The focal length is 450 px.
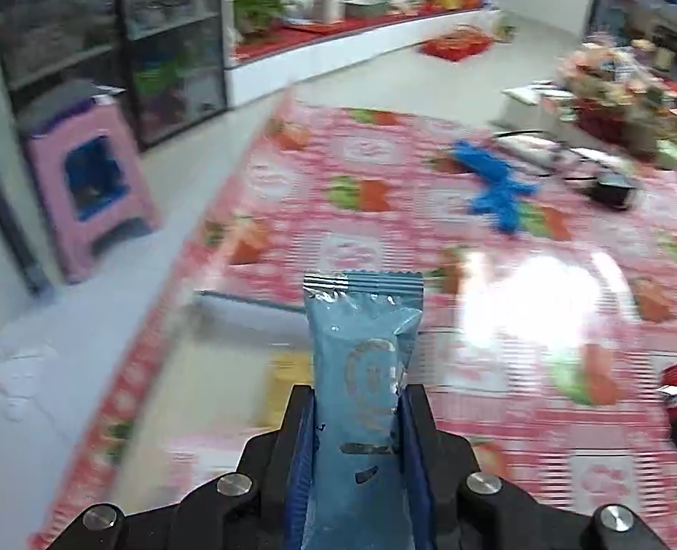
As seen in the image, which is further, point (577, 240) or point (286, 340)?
point (577, 240)

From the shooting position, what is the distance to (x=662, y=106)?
1057 mm

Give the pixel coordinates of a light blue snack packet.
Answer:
[359, 431]

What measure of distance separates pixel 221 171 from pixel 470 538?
63.14 inches

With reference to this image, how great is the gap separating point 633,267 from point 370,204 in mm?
360

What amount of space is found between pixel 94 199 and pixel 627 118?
170.3cm

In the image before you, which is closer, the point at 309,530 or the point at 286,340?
the point at 309,530

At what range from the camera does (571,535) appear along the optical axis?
0.203 feet

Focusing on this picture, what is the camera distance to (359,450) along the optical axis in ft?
0.34

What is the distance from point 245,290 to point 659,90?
1.38m

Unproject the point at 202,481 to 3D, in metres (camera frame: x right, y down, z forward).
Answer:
(-0.093, 0.138, 0.269)

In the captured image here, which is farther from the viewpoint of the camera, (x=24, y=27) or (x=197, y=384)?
(x=24, y=27)

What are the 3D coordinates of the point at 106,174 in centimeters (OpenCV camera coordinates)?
(-72.5, -31.5, 123.7)

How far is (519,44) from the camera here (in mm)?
3286

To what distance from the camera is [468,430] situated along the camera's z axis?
1.126 ft

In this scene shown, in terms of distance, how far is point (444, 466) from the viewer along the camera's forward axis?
82mm

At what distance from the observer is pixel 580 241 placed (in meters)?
0.53

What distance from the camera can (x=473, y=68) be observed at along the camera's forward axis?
2.60m
